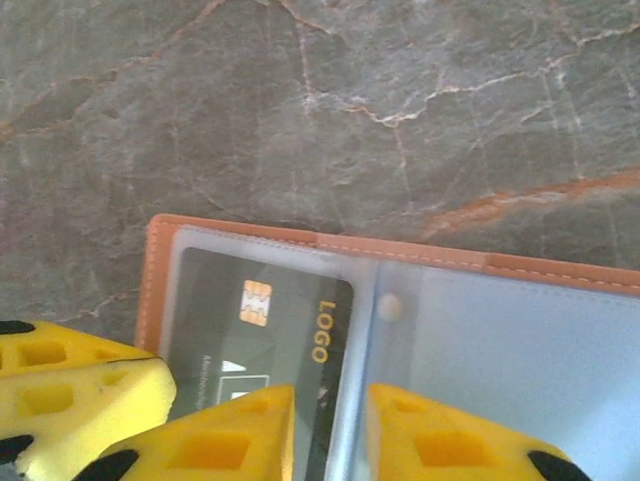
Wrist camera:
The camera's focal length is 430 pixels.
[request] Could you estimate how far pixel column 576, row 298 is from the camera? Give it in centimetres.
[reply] About 8.8 cm
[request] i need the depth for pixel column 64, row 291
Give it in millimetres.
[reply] About 167 mm
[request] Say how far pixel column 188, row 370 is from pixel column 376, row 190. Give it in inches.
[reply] About 2.9 in
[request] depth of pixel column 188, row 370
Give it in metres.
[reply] About 0.125 m
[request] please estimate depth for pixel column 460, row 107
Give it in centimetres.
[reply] About 10.5 cm
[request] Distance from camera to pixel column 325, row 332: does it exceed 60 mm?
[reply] Yes
